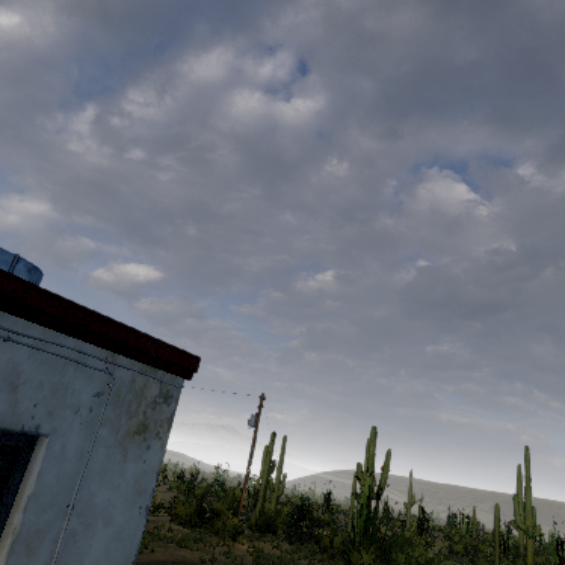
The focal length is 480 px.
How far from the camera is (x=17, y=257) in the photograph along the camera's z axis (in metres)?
5.10

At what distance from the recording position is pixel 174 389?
17.5 ft

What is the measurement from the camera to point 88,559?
14.6 ft

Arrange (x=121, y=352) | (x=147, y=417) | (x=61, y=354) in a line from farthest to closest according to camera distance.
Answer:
(x=147, y=417) → (x=121, y=352) → (x=61, y=354)

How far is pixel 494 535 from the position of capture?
129ft

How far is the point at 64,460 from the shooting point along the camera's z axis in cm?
423

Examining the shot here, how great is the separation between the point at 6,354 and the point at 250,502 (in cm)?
6336

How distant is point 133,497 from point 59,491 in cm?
85

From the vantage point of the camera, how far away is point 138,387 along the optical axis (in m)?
4.90

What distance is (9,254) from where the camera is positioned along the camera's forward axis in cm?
504

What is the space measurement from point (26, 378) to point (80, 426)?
27.5 inches

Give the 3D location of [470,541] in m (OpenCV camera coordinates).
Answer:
(23.25, 31.49, 61.88)

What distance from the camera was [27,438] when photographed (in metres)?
4.08

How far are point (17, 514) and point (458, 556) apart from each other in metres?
52.1

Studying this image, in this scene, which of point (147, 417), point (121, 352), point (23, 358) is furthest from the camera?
point (147, 417)

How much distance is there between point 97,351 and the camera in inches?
177

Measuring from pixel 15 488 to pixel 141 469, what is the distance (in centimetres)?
119

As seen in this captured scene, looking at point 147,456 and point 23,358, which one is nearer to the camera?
point 23,358

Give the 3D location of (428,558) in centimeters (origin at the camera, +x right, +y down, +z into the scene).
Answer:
(762, 1414, 2626)

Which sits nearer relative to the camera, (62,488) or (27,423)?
(27,423)

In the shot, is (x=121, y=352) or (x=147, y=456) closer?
(x=121, y=352)

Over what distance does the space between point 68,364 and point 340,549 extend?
1144 inches

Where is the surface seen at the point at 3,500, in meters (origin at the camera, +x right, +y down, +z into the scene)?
(-2.11, 1.64, 3.92)
